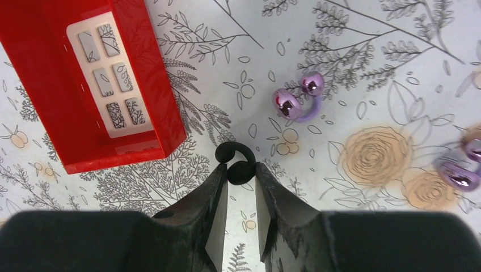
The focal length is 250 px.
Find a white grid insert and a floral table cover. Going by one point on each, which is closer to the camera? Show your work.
White grid insert: at (126, 122), depth: about 15.9 cm
Floral table cover: at (393, 49), depth: about 12.5 cm
Comparison: 12.5 < 15.9
Closer: floral table cover
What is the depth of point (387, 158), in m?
0.14
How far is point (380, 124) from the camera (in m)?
0.14
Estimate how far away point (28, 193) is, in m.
0.20
